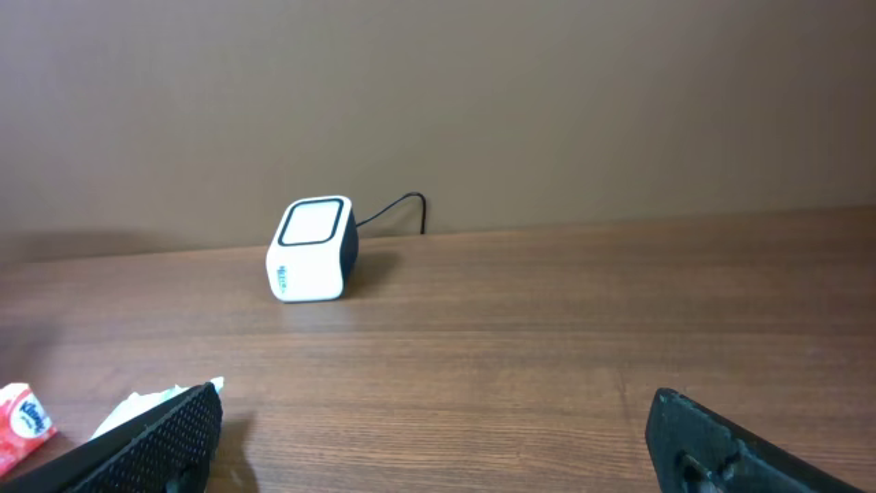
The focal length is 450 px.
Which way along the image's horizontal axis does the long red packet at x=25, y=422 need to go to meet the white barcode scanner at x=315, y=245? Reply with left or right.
right

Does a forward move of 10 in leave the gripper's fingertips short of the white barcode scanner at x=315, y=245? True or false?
True

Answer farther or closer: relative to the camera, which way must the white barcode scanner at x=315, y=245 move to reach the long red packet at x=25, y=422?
closer

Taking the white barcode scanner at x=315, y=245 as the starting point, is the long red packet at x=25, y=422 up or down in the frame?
down

